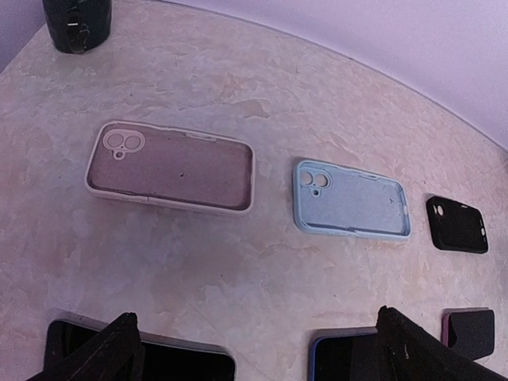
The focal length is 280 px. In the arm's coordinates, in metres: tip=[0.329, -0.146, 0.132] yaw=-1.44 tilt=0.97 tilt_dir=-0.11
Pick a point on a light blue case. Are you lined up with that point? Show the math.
Light blue case: pixel (339, 200)
Where the gripper would land if lowered straight down: (207, 326)
Error right in the image ≈ 0.132 m
Error up in the image ≈ 0.122 m
Image right, in the arm's axes = (cos(yaw), sin(yaw)) = (cos(-1.44), sin(-1.44)) = (0.130, -0.991)
Image up, in the arm's axes = (-sin(yaw), cos(yaw)) = (0.991, 0.130)
Move = error right × image right + error up × image up = 0.132 × (0.130, -0.991) + 0.122 × (0.991, 0.130) = (0.138, -0.115) m
Target = tip + move = (0.329, -0.146) + (0.138, -0.115) = (0.467, -0.261) m
Distance to move = √(0.138² + (-0.115)²) = 0.180 m
Lined up (within 0.02 m)? 0.180 ≥ 0.02, so no
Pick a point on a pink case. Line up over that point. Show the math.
Pink case: pixel (171, 167)
Where the gripper would land if lowered straight down: (207, 326)
Error right in the image ≈ -0.038 m
Error up in the image ≈ 0.134 m
Image right, in the arm's axes = (cos(yaw), sin(yaw)) = (cos(-1.44), sin(-1.44)) = (0.130, -0.991)
Image up, in the arm's axes = (-sin(yaw), cos(yaw)) = (0.991, 0.130)
Move = error right × image right + error up × image up = -0.038 × (0.130, -0.991) + 0.134 × (0.991, 0.130) = (0.128, 0.055) m
Target = tip + move = (0.329, -0.146) + (0.128, 0.055) = (0.457, -0.091) m
Distance to move = √(0.128² + 0.055²) = 0.139 m
Lined up before the move (within 0.02 m)? 0.139 ≥ 0.02, so no
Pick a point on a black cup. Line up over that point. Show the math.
Black cup: pixel (78, 23)
Where the gripper would land if lowered straight down: (207, 326)
Error right in the image ≈ -0.178 m
Error up in the image ≈ 0.275 m
Image right, in the arm's axes = (cos(yaw), sin(yaw)) = (cos(-1.44), sin(-1.44)) = (0.130, -0.991)
Image up, in the arm's axes = (-sin(yaw), cos(yaw)) = (0.991, 0.130)
Move = error right × image right + error up × image up = -0.178 × (0.130, -0.991) + 0.275 × (0.991, 0.130) = (0.249, 0.212) m
Target = tip + move = (0.329, -0.146) + (0.249, 0.212) = (0.578, 0.066) m
Distance to move = √(0.249² + 0.212²) = 0.327 m
Lined up before the move (within 0.02 m)? 0.327 ≥ 0.02, so no
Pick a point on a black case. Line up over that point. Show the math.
Black case: pixel (457, 230)
Where the gripper would land if lowered straight down: (207, 326)
Error right in the image ≈ 0.344 m
Error up in the image ≈ 0.095 m
Image right, in the arm's axes = (cos(yaw), sin(yaw)) = (cos(-1.44), sin(-1.44)) = (0.130, -0.991)
Image up, in the arm's axes = (-sin(yaw), cos(yaw)) = (0.991, 0.130)
Move = error right × image right + error up × image up = 0.344 × (0.130, -0.991) + 0.095 × (0.991, 0.130) = (0.139, -0.329) m
Target = tip + move = (0.329, -0.146) + (0.139, -0.329) = (0.468, -0.475) m
Distance to move = √(0.139² + (-0.329)²) = 0.357 m
Lined up before the move (within 0.02 m)? 0.357 ≥ 0.02, so no
